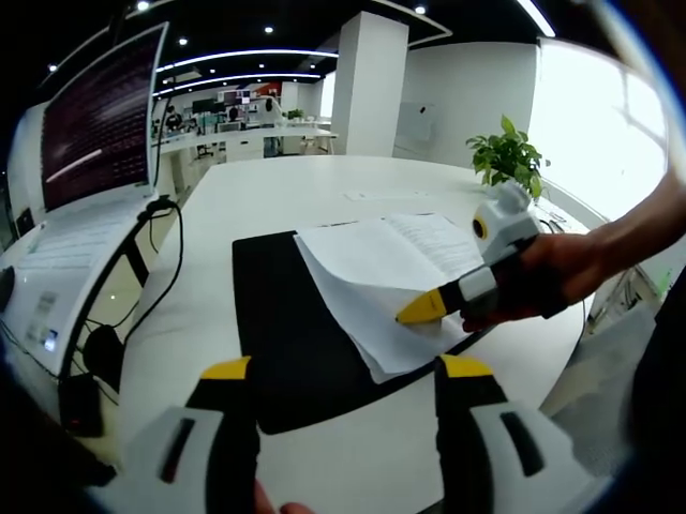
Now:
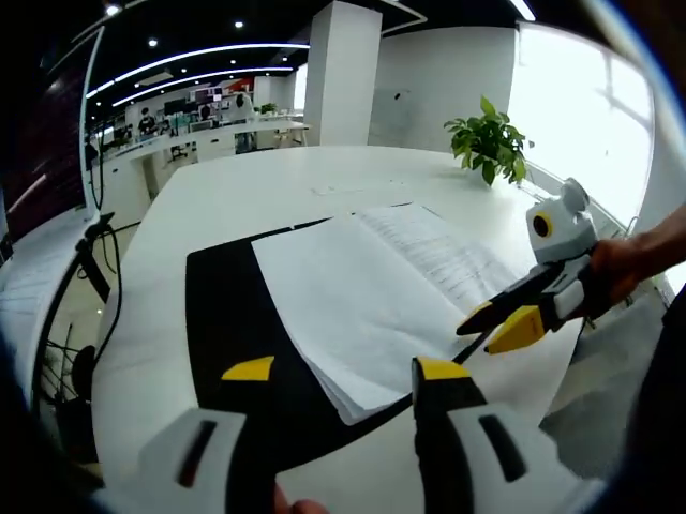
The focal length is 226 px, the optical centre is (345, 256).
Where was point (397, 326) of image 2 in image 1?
hidden
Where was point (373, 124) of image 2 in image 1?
[398, 137]
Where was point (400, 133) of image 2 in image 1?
[424, 146]
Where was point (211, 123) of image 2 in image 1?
[239, 125]
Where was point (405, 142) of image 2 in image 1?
[429, 156]
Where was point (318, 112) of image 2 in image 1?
[346, 122]
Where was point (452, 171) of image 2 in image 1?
[473, 187]
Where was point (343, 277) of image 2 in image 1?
[375, 269]
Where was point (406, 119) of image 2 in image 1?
[431, 133]
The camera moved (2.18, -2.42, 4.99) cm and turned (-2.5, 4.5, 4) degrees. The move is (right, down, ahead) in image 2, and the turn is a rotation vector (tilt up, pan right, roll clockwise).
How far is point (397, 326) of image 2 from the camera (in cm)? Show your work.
In image 1: hidden, so can't triangulate
Depth ≈ 23.1 cm
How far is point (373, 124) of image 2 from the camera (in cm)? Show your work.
In image 1: (398, 137)
Lens distortion: too large to triangulate
Depth ≈ 329.6 cm
